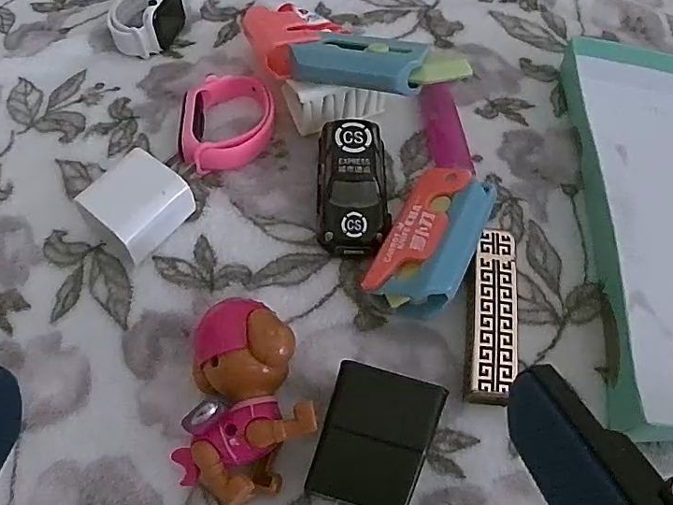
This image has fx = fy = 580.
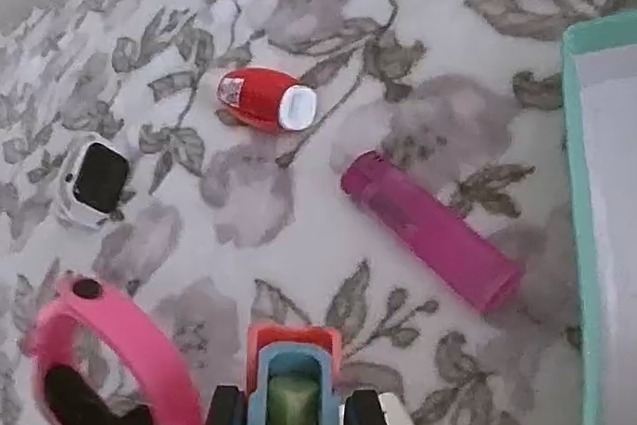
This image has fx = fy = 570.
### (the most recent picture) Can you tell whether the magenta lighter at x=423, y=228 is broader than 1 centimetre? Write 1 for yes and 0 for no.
1

